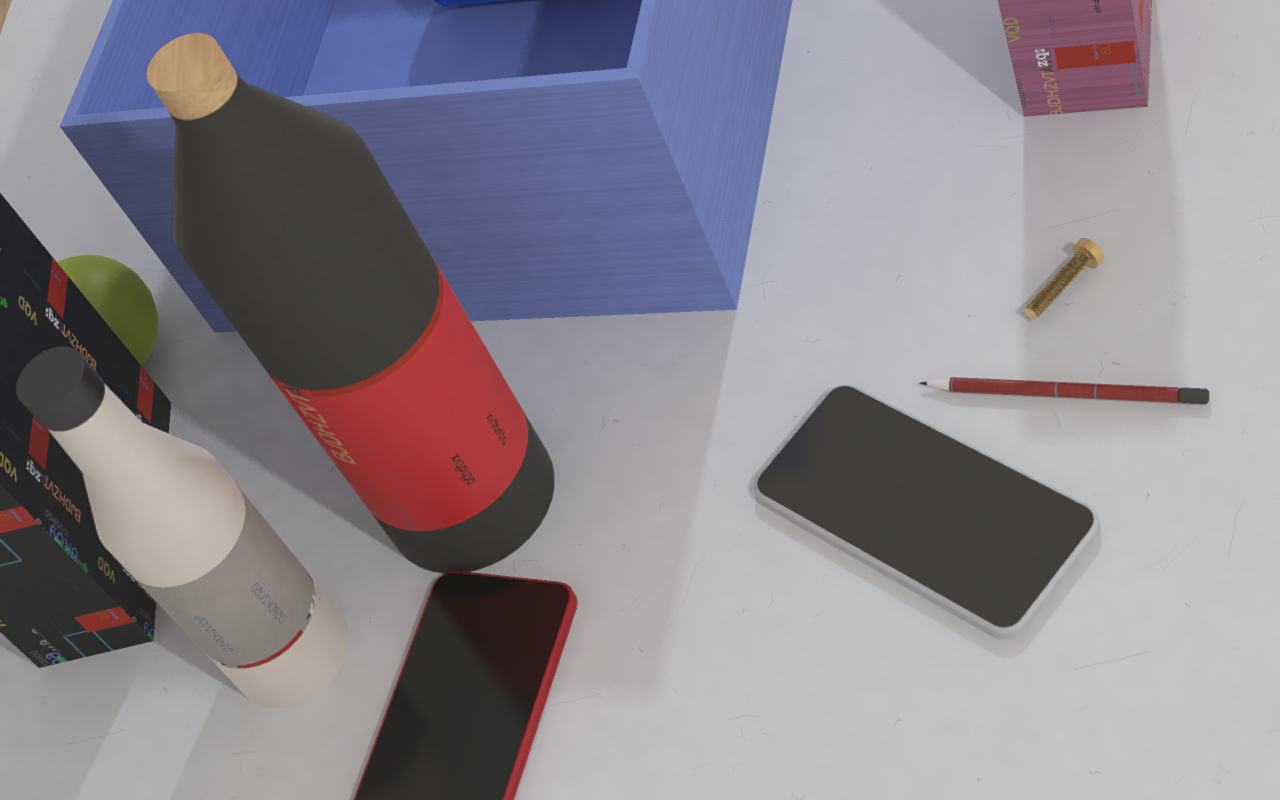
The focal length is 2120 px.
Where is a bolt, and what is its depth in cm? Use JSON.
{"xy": [1066, 275], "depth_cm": 100.4}
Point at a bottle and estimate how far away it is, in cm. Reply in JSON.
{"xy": [191, 538], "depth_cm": 90.0}
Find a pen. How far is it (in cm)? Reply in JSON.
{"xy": [1073, 390], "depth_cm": 97.0}
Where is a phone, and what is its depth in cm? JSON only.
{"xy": [928, 510], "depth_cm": 95.4}
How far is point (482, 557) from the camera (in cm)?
101.3
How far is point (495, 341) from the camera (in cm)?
110.1
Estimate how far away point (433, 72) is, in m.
1.232
